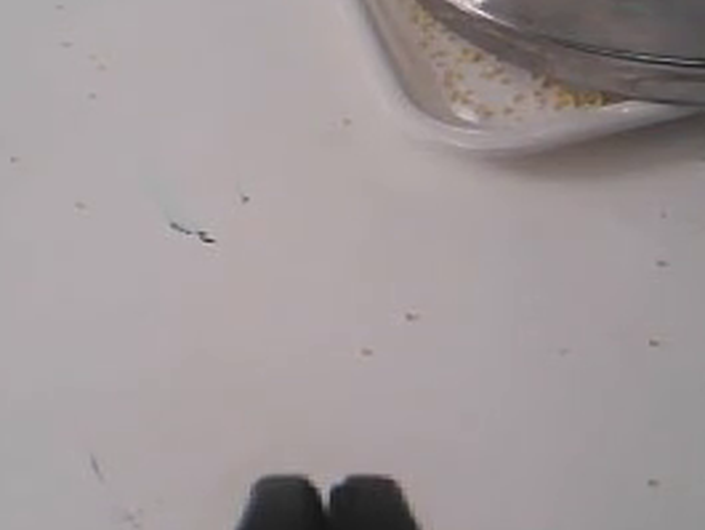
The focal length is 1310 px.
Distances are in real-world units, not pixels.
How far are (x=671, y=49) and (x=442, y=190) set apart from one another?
6.4cm

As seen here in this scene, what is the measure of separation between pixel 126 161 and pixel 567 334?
0.13 meters

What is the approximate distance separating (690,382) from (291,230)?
0.10 m

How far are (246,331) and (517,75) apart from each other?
10.7 centimetres

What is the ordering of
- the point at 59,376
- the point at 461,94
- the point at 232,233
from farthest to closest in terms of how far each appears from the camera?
the point at 461,94 → the point at 232,233 → the point at 59,376

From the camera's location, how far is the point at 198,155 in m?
0.35

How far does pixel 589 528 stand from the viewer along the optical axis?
259mm

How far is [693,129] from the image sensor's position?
0.34 metres

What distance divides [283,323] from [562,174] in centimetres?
8.3

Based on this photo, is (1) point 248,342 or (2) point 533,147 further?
(2) point 533,147

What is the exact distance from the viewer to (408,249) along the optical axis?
31.7 centimetres

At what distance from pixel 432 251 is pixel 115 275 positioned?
3.04 inches

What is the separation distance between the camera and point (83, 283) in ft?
1.04

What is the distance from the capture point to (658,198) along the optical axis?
0.32 m

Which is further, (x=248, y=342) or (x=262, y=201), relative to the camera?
(x=262, y=201)

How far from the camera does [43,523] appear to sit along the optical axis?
268 mm

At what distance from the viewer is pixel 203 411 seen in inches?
11.24

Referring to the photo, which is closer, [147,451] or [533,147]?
[147,451]

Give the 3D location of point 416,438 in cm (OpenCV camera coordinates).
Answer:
(1.3, 3.6, 27.7)

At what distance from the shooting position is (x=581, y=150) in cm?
33.8

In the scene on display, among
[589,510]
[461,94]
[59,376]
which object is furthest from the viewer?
[461,94]

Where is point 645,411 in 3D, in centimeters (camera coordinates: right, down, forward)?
(6.1, 3.0, 27.8)

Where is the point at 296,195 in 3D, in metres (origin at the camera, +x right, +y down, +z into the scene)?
(-0.014, -0.018, 0.333)
